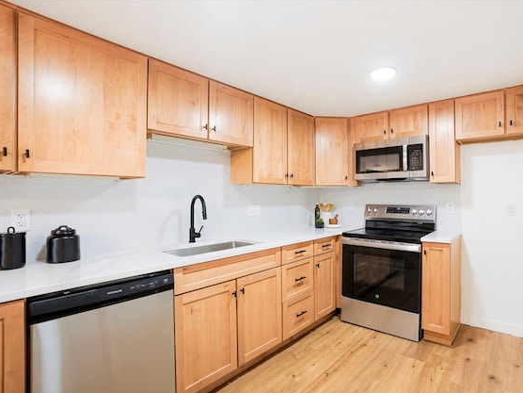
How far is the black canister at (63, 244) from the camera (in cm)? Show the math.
Edges: (63, 225), (63, 263)
Actual size ~ 21.2 cm
Apparent size = 263 - 225 = 38 px
Focal length ~ 300 px
Distance from the camera = focal length * actual size / apparent size = 300 * 21.2 / 38 = 167.4 cm
